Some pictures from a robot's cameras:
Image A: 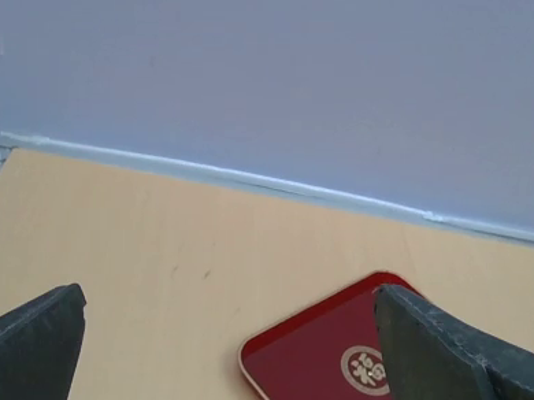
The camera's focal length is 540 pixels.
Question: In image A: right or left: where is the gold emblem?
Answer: right

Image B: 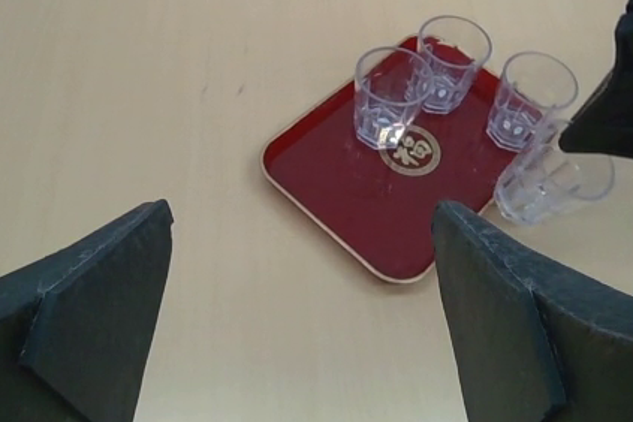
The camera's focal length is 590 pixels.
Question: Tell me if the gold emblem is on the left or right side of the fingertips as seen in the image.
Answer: right

